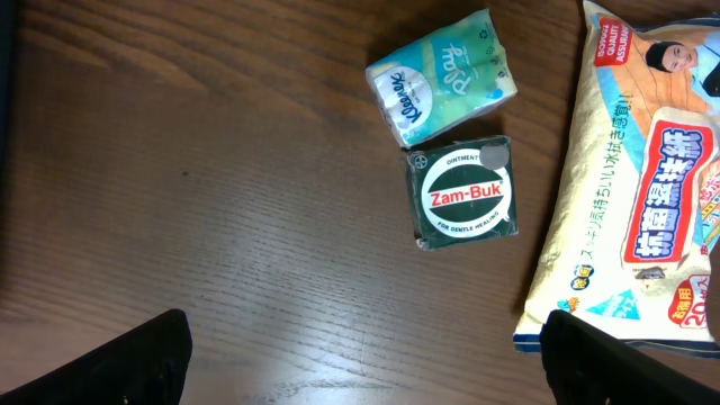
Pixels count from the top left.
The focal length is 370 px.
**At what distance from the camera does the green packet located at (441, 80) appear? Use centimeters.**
about 20.3 centimeters

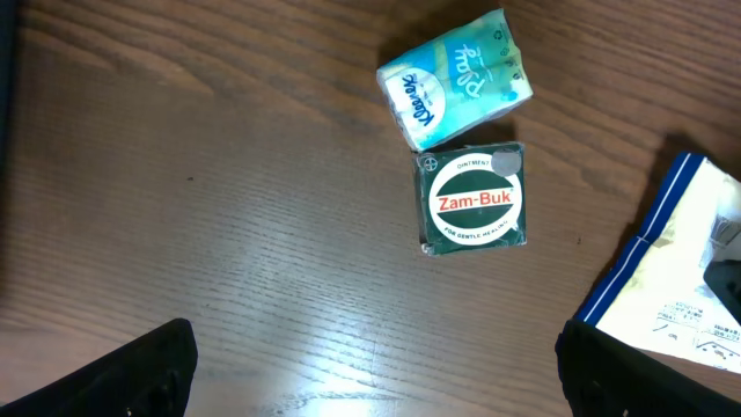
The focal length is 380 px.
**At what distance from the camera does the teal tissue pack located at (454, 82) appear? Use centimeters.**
about 20.2 centimeters

